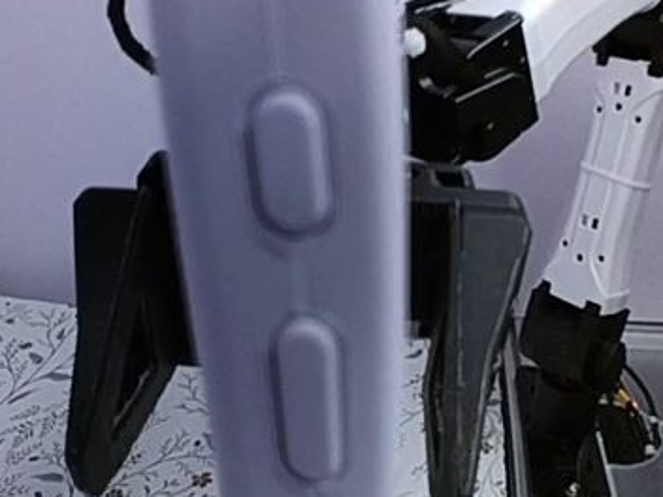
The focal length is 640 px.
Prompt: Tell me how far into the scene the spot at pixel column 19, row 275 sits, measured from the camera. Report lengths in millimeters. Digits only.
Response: 867

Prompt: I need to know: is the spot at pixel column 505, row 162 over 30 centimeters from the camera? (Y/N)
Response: Y.

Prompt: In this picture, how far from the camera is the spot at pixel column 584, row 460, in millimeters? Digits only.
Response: 515

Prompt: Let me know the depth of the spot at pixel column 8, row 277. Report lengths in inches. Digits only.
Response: 34.4

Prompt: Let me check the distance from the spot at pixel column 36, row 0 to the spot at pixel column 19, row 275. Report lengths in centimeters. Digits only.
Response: 39.9

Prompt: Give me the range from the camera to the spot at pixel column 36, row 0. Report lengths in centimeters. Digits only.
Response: 70.0

